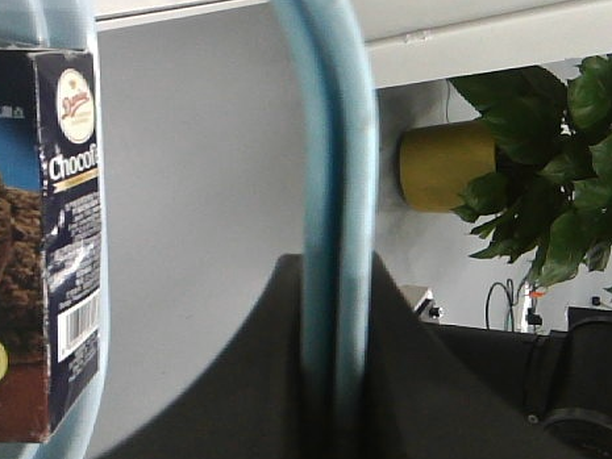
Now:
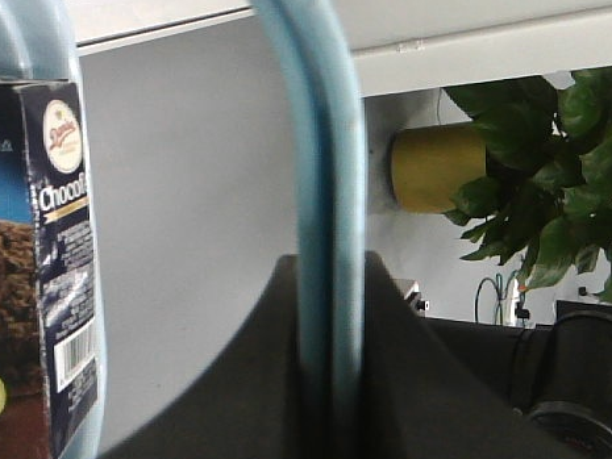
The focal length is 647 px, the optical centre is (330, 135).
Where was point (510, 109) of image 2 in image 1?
[519, 103]
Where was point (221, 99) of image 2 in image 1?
[228, 92]
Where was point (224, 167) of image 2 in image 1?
[231, 161]
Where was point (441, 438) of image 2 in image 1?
on the gripper
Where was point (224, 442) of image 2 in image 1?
on the gripper
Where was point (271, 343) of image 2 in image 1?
on the gripper
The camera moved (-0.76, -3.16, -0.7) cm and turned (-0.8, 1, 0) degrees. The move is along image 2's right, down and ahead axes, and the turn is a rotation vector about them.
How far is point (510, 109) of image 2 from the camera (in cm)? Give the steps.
In image 1: (519, 103)
Lens distortion: small
With the camera's turn undone = (519, 103) rotated by (0.8, -1, 0) degrees = (507, 94)
Parallax in y = 94 - 109 = -15 px
Pixels from centre = 94 - 135 = -41 px
Depth = (focal length · move down - pixels from centre · move ahead) / parallax = (647 · (-3.16) - (-41) · (-0.7)) / (-15) = (-2044.52 - 28.7) / (-15) = -2073.22 / (-15) = 138.2 cm
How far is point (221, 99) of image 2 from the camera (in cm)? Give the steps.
In image 1: (228, 92)
Lens distortion: small
With the camera's turn undone = (228, 92) rotated by (0.8, -1, 0) degrees = (216, 83)
Parallax in y = 83 - 99 = -16 px
Pixels from centre = 83 - 135 = -52 px
Depth = (focal length · move down - pixels from centre · move ahead) / parallax = (647 · (-3.16) - (-52) · (-0.7)) / (-16) = (-2044.52 - 36.4) / (-16) = -2080.92 / (-16) = 130.1 cm
